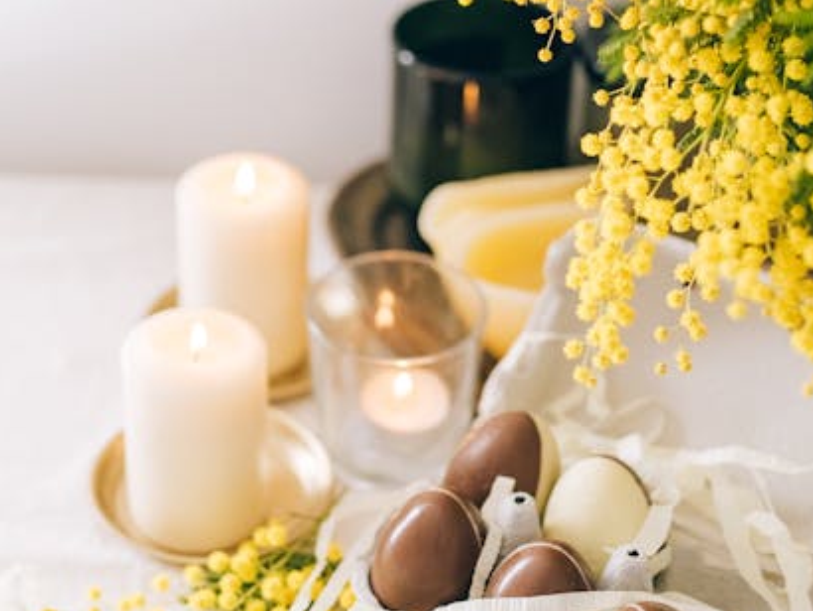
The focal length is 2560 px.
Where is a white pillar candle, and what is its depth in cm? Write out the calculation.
Pixel: (195, 427)
Endpoints: (193, 310), (197, 552)
Span in pixels = √((197 - 193)² + (552 - 310)²) = 242 px
Actual span ≈ 8.3 cm
Depth = focal length × actual span / span in pixels = 2560 × 8.3 / 242 = 87.8 cm
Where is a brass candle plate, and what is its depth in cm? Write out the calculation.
Pixel: (280, 483)
Endpoints: (96, 506), (332, 469)
Span in pixels = √((332 - 96)² + (506 - 469)²) = 239 px
Actual span ≈ 8.7 cm
Depth = focal length × actual span / span in pixels = 2560 × 8.7 / 239 = 93.2 cm
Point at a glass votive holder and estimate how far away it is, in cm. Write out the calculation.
Pixel: (393, 364)
Endpoints: (387, 483), (399, 250)
Span in pixels = √((399 - 387)² + (483 - 250)²) = 233 px
Actual span ≈ 8.5 cm
Depth = focal length × actual span / span in pixels = 2560 × 8.5 / 233 = 93.4 cm
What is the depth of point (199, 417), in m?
0.870
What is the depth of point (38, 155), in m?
1.096
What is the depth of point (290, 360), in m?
0.989
